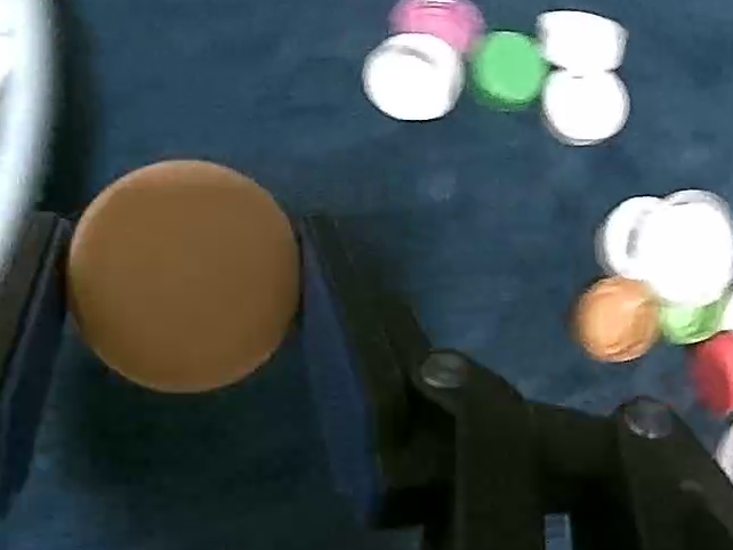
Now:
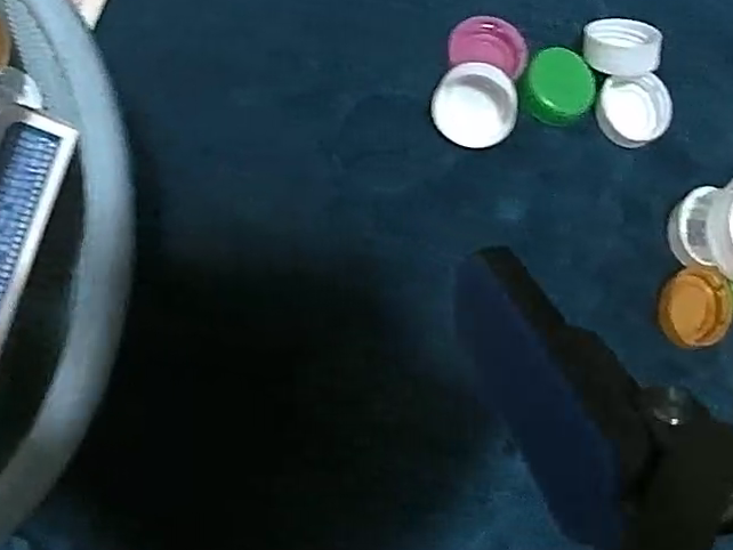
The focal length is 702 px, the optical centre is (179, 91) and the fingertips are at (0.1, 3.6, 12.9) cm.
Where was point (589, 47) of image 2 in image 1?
[543, 36]
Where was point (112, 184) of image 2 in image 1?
[28, 97]
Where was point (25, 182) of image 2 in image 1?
out of view
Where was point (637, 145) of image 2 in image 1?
[581, 143]
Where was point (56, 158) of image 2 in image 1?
out of view
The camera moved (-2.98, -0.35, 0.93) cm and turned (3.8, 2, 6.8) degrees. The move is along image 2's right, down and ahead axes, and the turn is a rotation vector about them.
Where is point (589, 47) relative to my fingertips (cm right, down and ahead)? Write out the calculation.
Same point in image 1: (543, 36)
Lens distortion: too large to triangulate
Estimated depth ≈ 22.6 cm
Right of the camera ≈ 15.1 cm
Down from the camera ≈ -1.6 cm
From the fingertips = (right, down, depth) - fingertips = (15.1, -1.6, 22.6) - (0.1, 3.6, 12.9) = (15.0, -5.2, 9.7) cm
Would the fingertips close on that exact spot? no
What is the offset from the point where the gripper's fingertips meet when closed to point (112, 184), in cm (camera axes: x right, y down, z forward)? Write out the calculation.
Same point in image 1: (28, 97)
Lens distortion: small
With the camera's turn undone = (28, 97) rotated by (-3.8, -2, -6.8) degrees = (6, 163)
Parallax in x = 6 - 112 = -106 px
Pixels from centre = 6 - 179 = -173 px
Depth = (focal length × move right - pixels from centre × move ahead) / parallax = (702 × (-2.98) - (-173) × 0.93) / (-106) = (-2091.96 - (-160.89)) / (-106) = -1931.07 / (-106) = 18.2 cm
Right of the camera = (x - centre x) × depth / focal length = (112 - 179) × 18.2 / 702 = -1.7 cm
Down from the camera = (y - centre y) × depth / focal length = (184 - 91) × 18.2 / 702 = 2.4 cm
From the fingertips = (right, down, depth) - fingertips = (-1.7, 2.4, 18.2) - (0.1, 3.6, 12.9) = (-1.8, -1.2, 5.3) cm
Would the fingertips close on that exact spot? no
